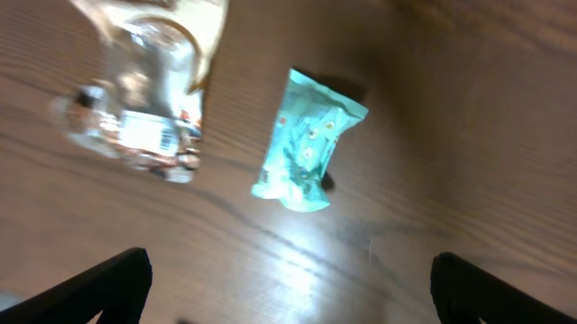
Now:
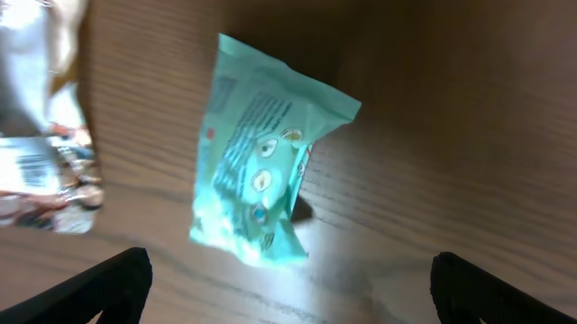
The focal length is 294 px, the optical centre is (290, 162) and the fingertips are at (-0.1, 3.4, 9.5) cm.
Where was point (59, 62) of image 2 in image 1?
[196, 77]
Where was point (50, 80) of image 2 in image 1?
[189, 86]
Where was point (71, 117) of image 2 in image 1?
[194, 109]
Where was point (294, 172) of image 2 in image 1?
[325, 154]
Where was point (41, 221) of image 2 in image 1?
[161, 172]
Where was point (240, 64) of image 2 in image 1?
[301, 86]
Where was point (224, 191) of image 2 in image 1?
[287, 153]
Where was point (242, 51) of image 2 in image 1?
[303, 79]
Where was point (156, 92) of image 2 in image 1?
[247, 100]
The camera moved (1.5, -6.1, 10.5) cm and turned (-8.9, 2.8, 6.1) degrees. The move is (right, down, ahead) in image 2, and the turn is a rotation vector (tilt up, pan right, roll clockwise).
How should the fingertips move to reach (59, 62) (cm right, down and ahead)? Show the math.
In image 1: (196, 77)
Lens distortion: small
Without the rotation = (196, 77) rotated by (8.9, -2.8, -6.1) degrees = (162, 35)
Disparity in x = 162 − 59 = 103 px
Pixels from centre = 162 − 290 = -128 px
Depth = (focal length × move right − pixels from centre × move ahead) ÷ disparity = (294 × 1.5 − (-128) × 10.5) ÷ 103 = (441 − (-1344)) ÷ 103 = 1785 ÷ 103 = 17.3 cm
Right of the camera ≈ -13.8 cm
Down from the camera ≈ -6.0 cm
From the fingertips = (right, down, depth) − fingertips = (-13.8, -6.0, 17.3) − (-0.1, 3.4, 9.5) = (-13.7, -9.4, 7.8) cm
If I closed now, would that point be between the fingertips? no
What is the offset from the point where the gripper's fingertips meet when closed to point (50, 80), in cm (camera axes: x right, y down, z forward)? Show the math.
In image 1: (189, 86)
Lens distortion: small
Without the rotation = (189, 86) rotated by (8.9, -2.8, -6.1) degrees = (156, 46)
Disparity in x = 156 − 50 = 106 px
Pixels from centre = 156 − 290 = -134 px
Depth = (focal length × move right − pixels from centre × move ahead) ÷ disparity = (294 × 1.5 − (-134) × 10.5) ÷ 106 = (441 − (-1407)) ÷ 106 = 1848 ÷ 106 = 17.4 cm
Right of the camera ≈ -14.4 cm
Down from the camera ≈ -5.0 cm
From the fingertips = (right, down, depth) − fingertips = (-14.4, -5.0, 17.4) − (-0.1, 3.4, 9.5) = (-14.3, -8.4, 7.9) cm
If I closed now, would that point be between the fingertips? no
